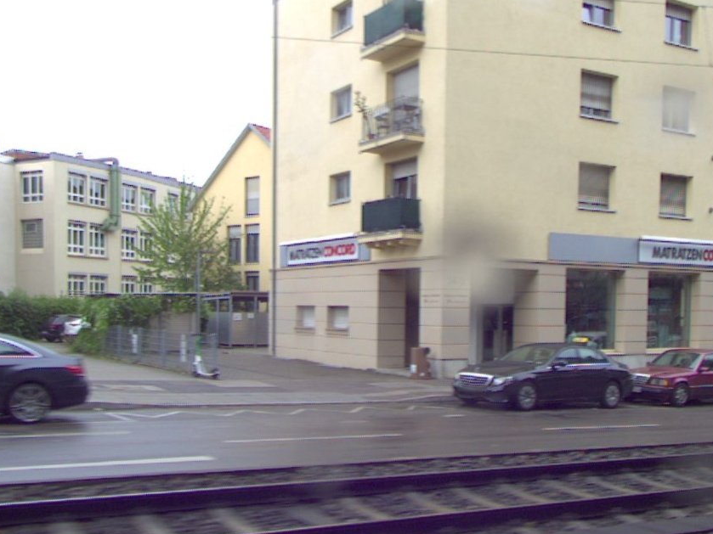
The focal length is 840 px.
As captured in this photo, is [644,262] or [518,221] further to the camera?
[644,262]

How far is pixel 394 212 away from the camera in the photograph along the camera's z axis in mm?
24531

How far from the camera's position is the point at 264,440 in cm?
1259

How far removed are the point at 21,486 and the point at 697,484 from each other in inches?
313

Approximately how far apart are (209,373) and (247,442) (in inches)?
371

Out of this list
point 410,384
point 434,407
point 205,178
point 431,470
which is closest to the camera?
point 431,470

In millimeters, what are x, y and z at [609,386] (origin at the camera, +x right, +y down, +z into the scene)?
(6009, 2760, 20156)

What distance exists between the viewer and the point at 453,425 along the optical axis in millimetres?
15078

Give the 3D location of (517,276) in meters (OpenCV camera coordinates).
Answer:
(4.95, 0.32, 26.36)

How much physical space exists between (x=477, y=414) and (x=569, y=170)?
12.1 meters

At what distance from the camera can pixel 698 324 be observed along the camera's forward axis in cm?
2991

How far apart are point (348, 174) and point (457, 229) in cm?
523

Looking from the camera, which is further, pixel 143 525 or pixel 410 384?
pixel 410 384

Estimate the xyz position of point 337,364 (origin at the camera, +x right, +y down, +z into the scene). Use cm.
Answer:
(-64, 309, 2729)

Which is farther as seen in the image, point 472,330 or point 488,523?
point 472,330

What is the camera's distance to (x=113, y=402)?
16196 mm

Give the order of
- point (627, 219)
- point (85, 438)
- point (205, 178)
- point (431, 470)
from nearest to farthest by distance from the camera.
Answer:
point (431, 470)
point (85, 438)
point (627, 219)
point (205, 178)

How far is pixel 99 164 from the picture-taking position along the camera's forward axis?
184 ft

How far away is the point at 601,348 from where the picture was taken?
89.7 feet

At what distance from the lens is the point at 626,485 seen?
9778 mm

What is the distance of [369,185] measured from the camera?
26.9 m

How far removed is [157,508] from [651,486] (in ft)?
19.1

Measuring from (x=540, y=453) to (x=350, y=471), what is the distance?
3234 millimetres
